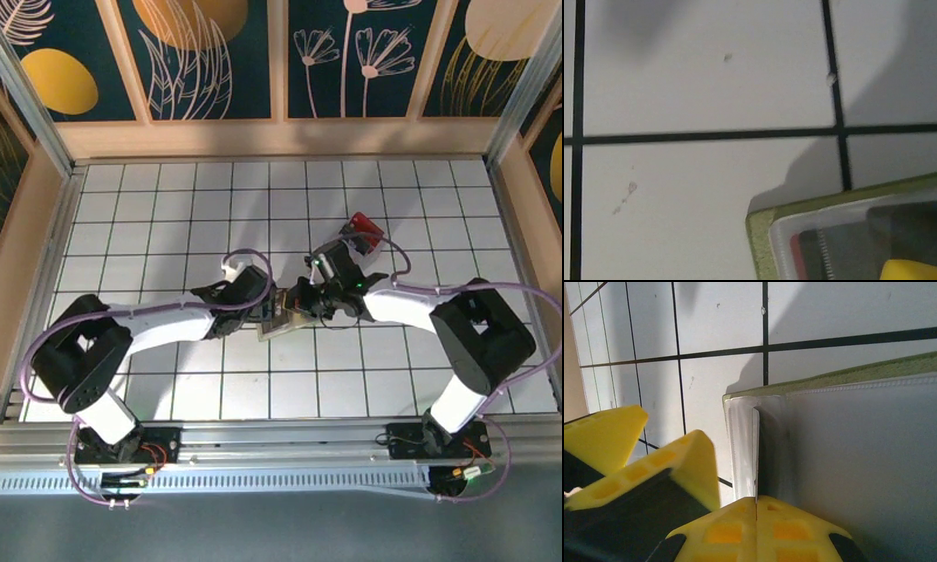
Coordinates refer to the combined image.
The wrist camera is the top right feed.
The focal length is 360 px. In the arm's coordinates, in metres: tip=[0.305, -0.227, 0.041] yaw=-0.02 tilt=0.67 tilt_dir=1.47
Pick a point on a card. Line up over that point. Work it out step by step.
Card: at (847, 277)
Going straight down, the gripper lands at: (699, 262)
Gap right in the image ≈ 0.048 m
Gap up in the image ≈ -0.004 m
Image right, in the arm's axes = (cos(yaw), sin(yaw)) = (cos(-0.02), sin(-0.02)) = (1.000, -0.020)
Image up, in the arm's axes = (-sin(yaw), cos(yaw)) = (0.020, 1.000)
Move = gap right × image right + gap up × image up = 0.048 × (1.000, -0.020) + (-0.004) × (0.020, 1.000) = (0.048, -0.005) m
New position = tip + move = (0.305, -0.227) + (0.048, -0.005) = (0.353, -0.232) m
Length of the move = √(0.048² + (-0.005)²) = 0.048 m
Lined up before the move (within 0.02 m)? 0.048 ≥ 0.02, so no
